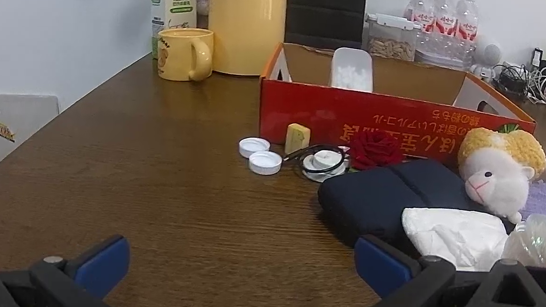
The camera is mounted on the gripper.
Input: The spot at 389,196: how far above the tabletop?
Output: 28 mm
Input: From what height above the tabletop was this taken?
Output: 172 mm
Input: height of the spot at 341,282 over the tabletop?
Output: 0 mm
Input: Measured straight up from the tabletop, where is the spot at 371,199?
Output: 26 mm
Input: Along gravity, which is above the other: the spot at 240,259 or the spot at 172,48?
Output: the spot at 172,48
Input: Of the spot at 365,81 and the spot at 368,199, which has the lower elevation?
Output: the spot at 368,199
